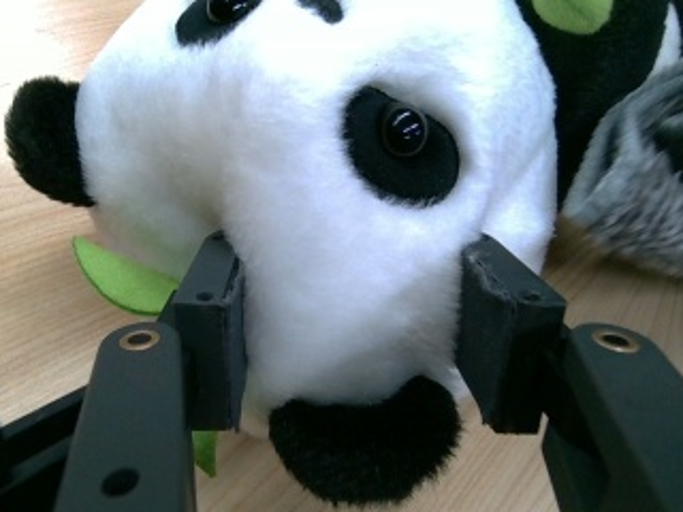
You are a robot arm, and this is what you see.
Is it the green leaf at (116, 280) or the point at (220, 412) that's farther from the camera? The green leaf at (116, 280)
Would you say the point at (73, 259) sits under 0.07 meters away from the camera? No
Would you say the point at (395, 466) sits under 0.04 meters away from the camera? No
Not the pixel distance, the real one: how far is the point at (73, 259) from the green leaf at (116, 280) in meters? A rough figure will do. Approximately 0.04 meters
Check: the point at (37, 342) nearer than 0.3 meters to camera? Yes
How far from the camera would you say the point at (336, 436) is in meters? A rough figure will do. Approximately 0.08 meters
